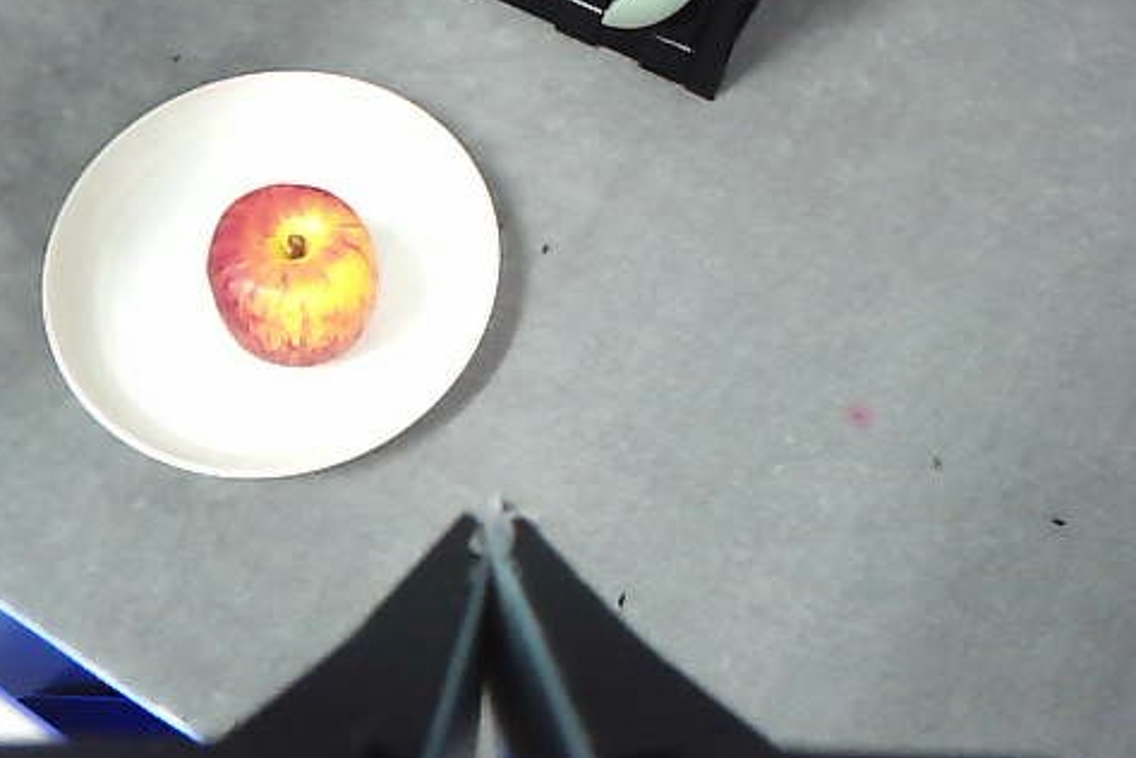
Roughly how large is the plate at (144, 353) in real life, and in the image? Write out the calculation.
True span ≈ 19.8 cm
Edges: (44, 274), (497, 274)
Span in pixels = 497 - 44 = 453 px
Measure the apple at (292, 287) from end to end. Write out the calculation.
True span ≈ 7.4 cm
Edges: (292, 185), (292, 365)
Span in pixels = 365 - 185 = 180 px
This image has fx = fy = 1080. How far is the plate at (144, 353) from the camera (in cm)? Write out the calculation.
Distance from the camera = focal length * true span / span in pixels = 1080 * 19.8 / 453 = 47.2 cm
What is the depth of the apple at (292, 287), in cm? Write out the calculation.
Distance from the camera = focal length * true span / span in pixels = 1080 * 7.4 / 180 = 44.4 cm
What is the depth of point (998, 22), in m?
0.55
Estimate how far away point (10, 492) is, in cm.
45.9
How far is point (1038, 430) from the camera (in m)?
0.47
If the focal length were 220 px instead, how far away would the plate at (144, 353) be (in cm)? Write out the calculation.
Distance from the camera = focal length * true span / span in pixels = 220 * 19.8 / 453 = 9.6 cm
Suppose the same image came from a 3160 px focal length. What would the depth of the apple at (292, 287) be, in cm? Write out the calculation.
Distance from the camera = focal length * true span / span in pixels = 3160 * 7.4 / 180 = 129.9 cm
